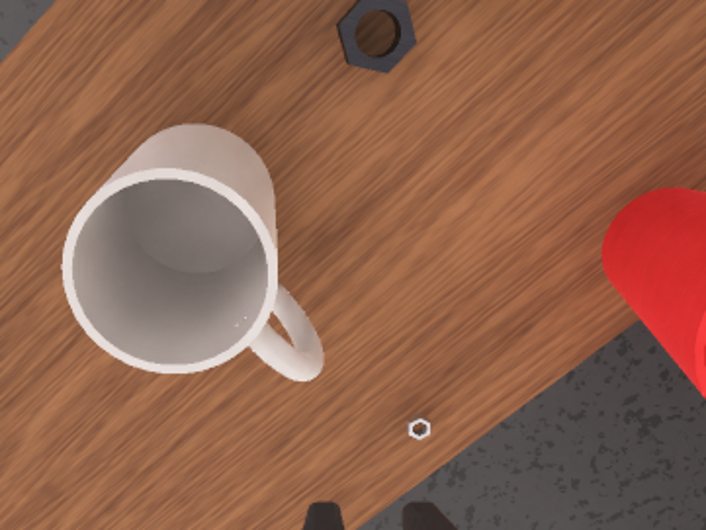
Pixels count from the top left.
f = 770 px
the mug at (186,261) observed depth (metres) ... 0.32
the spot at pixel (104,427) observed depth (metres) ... 0.34
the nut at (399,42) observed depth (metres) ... 0.29
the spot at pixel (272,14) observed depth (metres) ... 0.30
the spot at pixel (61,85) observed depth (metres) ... 0.30
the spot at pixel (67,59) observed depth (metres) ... 0.29
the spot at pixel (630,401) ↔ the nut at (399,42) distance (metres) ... 0.20
